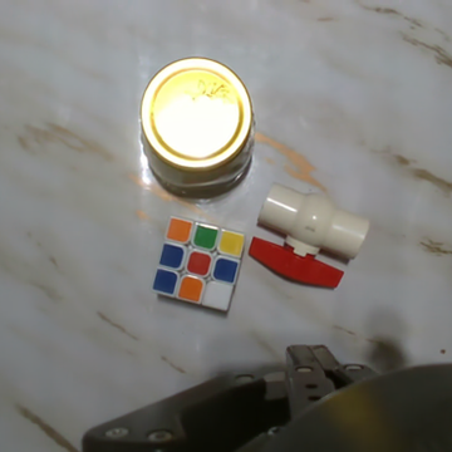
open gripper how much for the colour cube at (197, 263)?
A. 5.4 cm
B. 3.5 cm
A
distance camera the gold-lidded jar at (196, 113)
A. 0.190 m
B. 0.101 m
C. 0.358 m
C
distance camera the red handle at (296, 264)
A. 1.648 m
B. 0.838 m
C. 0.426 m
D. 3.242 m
C
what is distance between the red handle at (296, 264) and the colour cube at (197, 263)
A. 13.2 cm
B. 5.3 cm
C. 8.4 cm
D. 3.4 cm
C
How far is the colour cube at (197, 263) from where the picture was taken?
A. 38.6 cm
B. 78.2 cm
A
